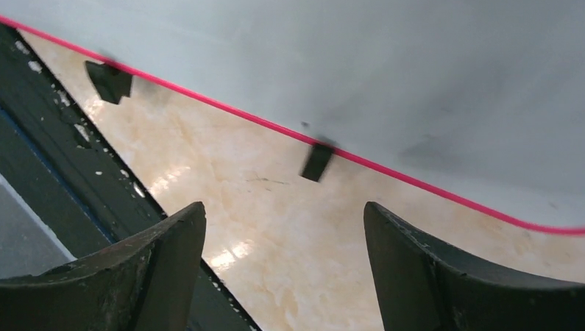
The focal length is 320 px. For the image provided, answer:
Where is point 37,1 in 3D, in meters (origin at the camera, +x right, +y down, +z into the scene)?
(-0.144, -0.092, 0.178)

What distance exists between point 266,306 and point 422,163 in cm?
19.1

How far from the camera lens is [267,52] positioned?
0.14 meters

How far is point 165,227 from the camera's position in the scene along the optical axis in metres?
0.10

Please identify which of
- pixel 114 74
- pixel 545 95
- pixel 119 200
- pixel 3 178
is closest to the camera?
pixel 545 95

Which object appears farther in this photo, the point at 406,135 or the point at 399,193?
the point at 399,193

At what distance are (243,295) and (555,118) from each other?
0.25 m

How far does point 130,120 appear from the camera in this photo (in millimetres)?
246

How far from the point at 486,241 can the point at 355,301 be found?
4.12 inches

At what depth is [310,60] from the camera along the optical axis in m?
0.13

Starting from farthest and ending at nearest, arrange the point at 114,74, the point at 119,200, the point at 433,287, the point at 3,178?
the point at 3,178, the point at 119,200, the point at 114,74, the point at 433,287

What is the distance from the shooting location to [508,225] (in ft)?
0.65

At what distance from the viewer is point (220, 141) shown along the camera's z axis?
23.2 centimetres

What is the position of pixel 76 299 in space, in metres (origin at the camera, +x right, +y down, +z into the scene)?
(-0.039, 0.024, 0.057)

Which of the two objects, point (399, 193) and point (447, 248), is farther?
point (399, 193)

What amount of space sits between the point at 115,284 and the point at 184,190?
191mm

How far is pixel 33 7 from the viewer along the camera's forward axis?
0.607ft

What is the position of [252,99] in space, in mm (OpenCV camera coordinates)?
(-21, -35, 169)

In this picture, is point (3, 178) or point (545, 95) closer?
point (545, 95)

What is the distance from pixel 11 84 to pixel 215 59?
22.1 centimetres

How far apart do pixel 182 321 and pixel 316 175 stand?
10.1 cm

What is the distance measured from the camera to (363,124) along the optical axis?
0.15 m

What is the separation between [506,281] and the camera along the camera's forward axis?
0.208 ft
